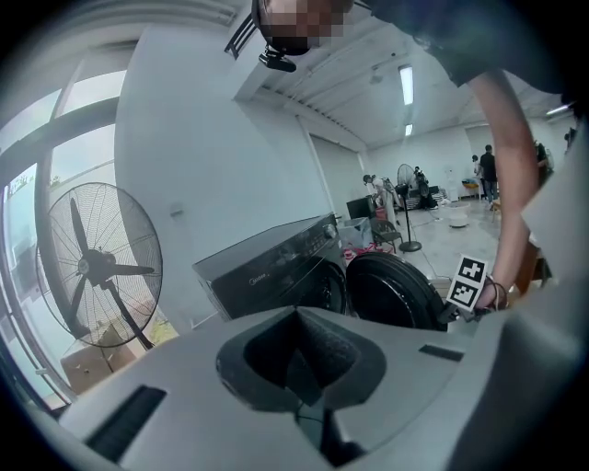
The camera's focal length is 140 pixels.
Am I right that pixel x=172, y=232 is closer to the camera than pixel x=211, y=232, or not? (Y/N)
Y.
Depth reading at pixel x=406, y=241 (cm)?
193.7 cm.
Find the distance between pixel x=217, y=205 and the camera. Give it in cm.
107.9 cm.
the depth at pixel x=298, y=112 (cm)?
225.4 cm.
